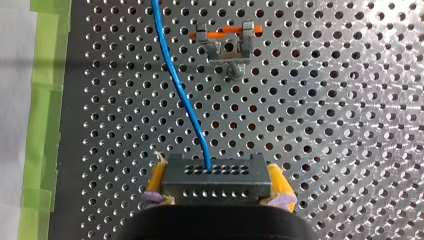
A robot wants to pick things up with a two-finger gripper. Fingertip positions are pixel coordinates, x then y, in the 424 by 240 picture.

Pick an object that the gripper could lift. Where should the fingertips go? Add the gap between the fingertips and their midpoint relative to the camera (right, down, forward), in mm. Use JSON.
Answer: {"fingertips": [[224, 80], [227, 18]], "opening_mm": 43, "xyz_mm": [9, -55, 211]}

